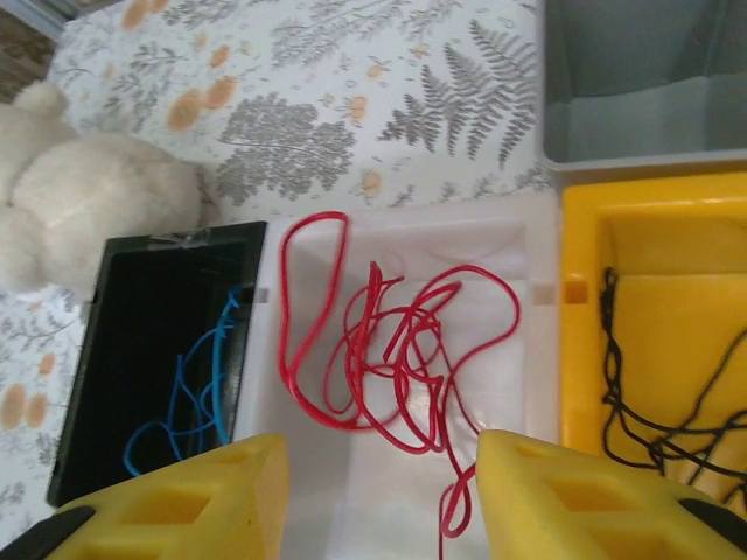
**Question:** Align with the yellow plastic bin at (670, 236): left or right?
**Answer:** Pretty sure it's right.

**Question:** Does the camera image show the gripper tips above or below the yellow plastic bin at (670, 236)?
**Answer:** The gripper tips appear below the yellow plastic bin at (670, 236) in the camera image.

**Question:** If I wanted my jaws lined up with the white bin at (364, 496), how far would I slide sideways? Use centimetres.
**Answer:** 0.7 centimetres to the left, more or less.

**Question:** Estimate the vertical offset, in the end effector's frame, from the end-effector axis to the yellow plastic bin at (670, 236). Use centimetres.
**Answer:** 2.3 centimetres up in the wrist view.

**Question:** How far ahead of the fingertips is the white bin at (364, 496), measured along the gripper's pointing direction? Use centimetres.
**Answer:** I'd say 9.3 centimetres.

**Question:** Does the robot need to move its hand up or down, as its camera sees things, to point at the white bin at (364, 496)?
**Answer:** Direction: down.

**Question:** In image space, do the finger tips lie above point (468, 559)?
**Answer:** Yes.

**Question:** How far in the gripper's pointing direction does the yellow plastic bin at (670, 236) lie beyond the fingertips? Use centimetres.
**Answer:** 6.7 centimetres from the fingertips.

